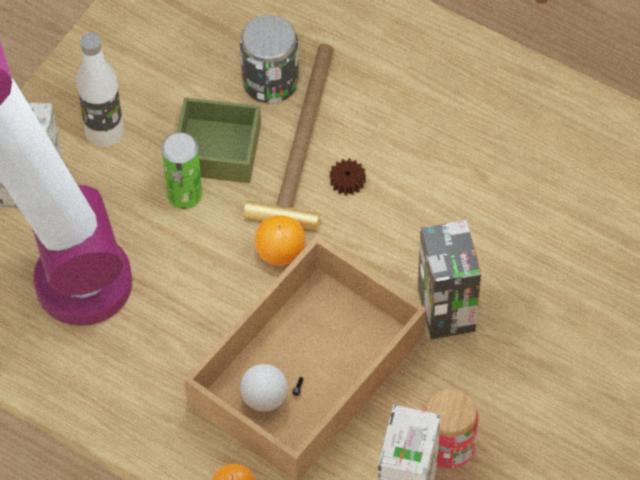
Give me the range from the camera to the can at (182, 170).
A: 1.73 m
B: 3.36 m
B
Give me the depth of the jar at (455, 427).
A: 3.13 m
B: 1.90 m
A
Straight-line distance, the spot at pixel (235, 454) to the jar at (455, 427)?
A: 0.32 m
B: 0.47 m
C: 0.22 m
A
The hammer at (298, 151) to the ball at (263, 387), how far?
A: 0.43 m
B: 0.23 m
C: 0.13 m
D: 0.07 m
A
